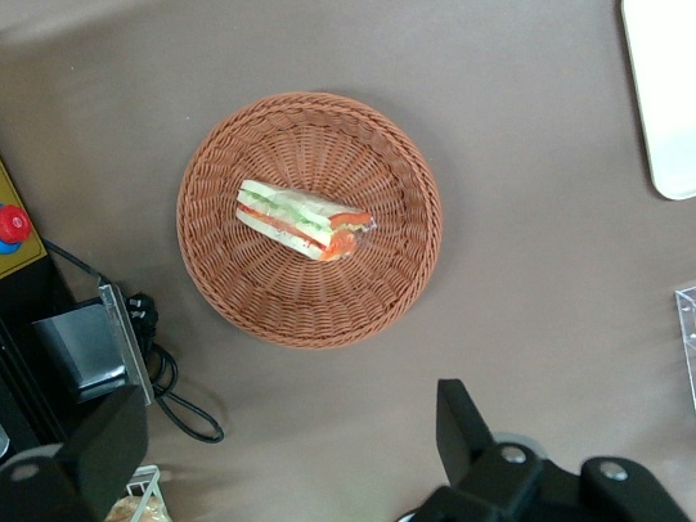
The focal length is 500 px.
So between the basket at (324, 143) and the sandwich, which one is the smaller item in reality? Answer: the sandwich
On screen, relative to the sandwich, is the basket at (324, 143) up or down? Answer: up
